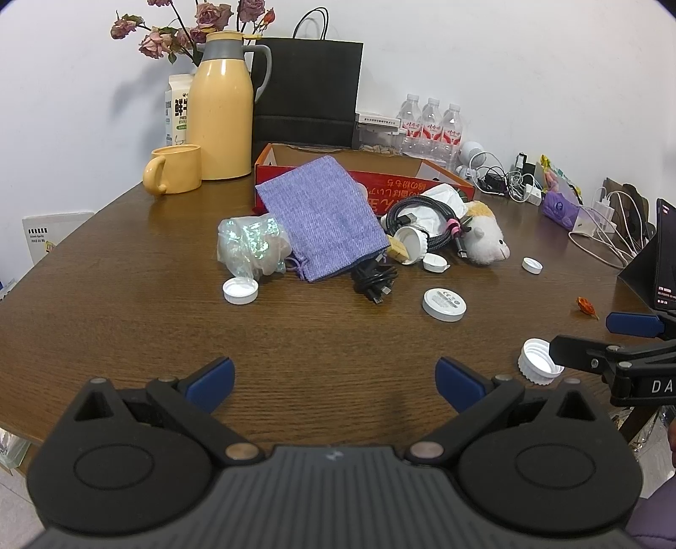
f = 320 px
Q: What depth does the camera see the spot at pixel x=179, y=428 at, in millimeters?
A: Somewhere near 69 millimeters.
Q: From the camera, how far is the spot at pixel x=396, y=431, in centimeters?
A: It's 16.8 centimeters away.
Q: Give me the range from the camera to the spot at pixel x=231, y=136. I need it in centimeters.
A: Depth: 54.0 centimeters.
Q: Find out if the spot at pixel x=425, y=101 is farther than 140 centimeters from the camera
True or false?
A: false
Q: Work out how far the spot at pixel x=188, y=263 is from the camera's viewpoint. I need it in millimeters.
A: The depth is 301 millimeters.
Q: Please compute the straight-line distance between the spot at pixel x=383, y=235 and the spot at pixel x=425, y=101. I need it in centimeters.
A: About 66.8 centimeters, straight-line.
